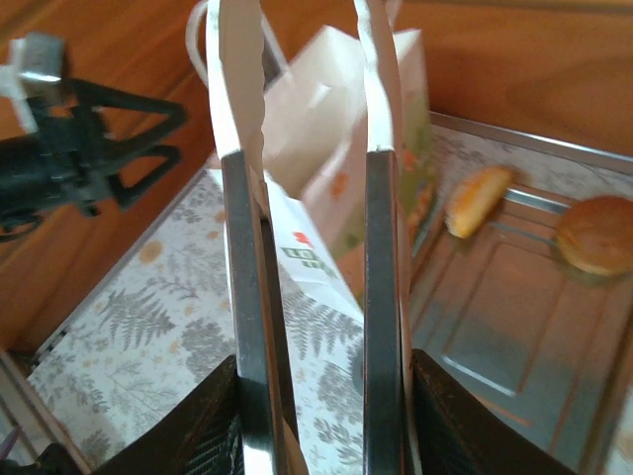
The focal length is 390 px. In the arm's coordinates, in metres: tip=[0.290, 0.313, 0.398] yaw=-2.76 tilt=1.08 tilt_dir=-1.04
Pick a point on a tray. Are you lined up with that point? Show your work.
Tray: at (528, 331)
Going straight down, the gripper lands at: (423, 466)
Error right in the image ≈ 0.140 m
Error up in the image ≈ 0.131 m
Image right, in the arm's axes = (cos(yaw), sin(yaw)) = (cos(-2.76), sin(-2.76)) = (-0.928, -0.372)
Image up, in the arm's axes = (-sin(yaw), cos(yaw)) = (0.372, -0.928)
Move = error right × image right + error up × image up = 0.140 × (-0.928, -0.372) + 0.131 × (0.372, -0.928) = (-0.081, -0.174) m
Target = tip + move = (0.290, 0.313) + (-0.081, -0.174) = (0.209, 0.139) m
Distance to move = √((-0.081)² + (-0.174)²) = 0.192 m
Lined up (within 0.02 m)? 0.192 ≥ 0.02, so no
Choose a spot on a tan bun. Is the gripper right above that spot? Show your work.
Tan bun: at (473, 198)
Going straight down, the gripper lands at: (423, 466)
Error right in the image ≈ 0.110 m
Error up in the image ≈ 0.285 m
Image right, in the arm's axes = (cos(yaw), sin(yaw)) = (cos(-2.76), sin(-2.76)) = (-0.928, -0.372)
Image up, in the arm's axes = (-sin(yaw), cos(yaw)) = (0.372, -0.928)
Move = error right × image right + error up × image up = 0.110 × (-0.928, -0.372) + 0.285 × (0.372, -0.928) = (0.004, -0.305) m
Target = tip + move = (0.290, 0.313) + (0.004, -0.305) = (0.294, 0.008) m
Distance to move = √(0.004² + (-0.305)²) = 0.305 m
Lined up (within 0.02 m)? 0.305 ≥ 0.02, so no
